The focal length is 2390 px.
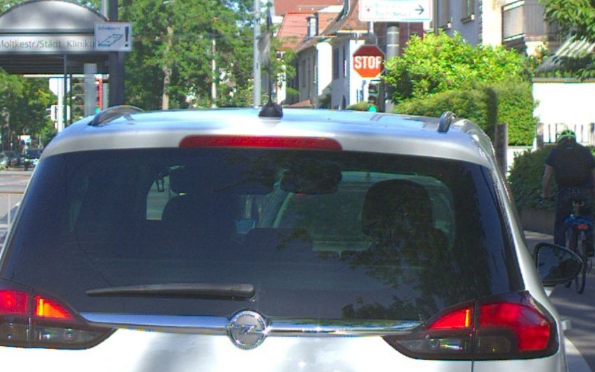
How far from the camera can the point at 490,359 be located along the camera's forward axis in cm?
654

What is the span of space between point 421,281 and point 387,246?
13 cm

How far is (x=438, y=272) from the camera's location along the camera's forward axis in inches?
252

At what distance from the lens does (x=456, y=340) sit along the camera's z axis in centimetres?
637

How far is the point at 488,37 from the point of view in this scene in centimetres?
7000

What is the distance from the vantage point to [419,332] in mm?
6469

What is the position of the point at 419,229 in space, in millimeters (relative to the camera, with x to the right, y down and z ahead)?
(329, 117, 6444)

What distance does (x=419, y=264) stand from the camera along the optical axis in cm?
644

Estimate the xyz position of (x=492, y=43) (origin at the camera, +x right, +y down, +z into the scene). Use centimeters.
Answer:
(562, -408, 6913)

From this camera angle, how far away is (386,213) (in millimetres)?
6478

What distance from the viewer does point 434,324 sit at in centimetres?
641

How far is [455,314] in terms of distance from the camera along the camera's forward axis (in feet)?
21.1

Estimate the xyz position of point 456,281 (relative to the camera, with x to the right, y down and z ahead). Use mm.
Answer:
(425, 252, 6413)
